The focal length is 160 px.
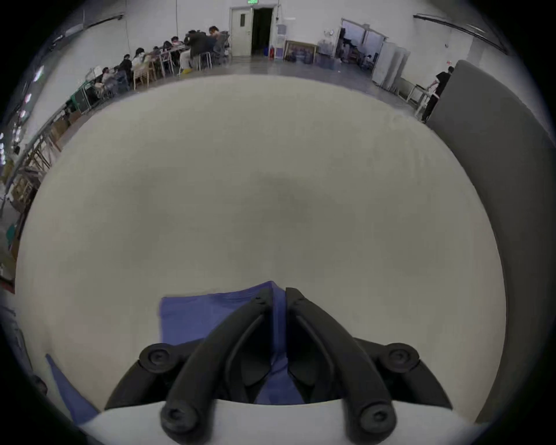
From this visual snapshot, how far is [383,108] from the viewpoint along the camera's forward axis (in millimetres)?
434

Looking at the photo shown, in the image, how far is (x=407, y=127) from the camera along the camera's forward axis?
40.3cm

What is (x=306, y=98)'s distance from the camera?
36.9 centimetres

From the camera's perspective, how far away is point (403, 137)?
0.37m

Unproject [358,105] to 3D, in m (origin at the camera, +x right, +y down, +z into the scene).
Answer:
(0.259, -0.373, 0.398)

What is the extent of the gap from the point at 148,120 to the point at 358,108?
24.14 inches

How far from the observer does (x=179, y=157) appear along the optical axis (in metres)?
0.28

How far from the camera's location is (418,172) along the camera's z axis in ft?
1.09

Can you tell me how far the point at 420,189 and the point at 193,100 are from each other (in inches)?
26.08

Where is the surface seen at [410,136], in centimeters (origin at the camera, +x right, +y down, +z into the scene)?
(44.7, -29.2, 38.5)

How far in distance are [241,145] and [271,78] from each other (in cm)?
36.8

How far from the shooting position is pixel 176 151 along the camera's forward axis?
0.28m

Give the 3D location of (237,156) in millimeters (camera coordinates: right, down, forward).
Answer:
(-77, -126, 292)

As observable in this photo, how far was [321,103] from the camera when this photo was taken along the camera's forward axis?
1.200ft

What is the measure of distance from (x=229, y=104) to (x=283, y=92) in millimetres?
163

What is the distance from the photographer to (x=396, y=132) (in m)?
0.37
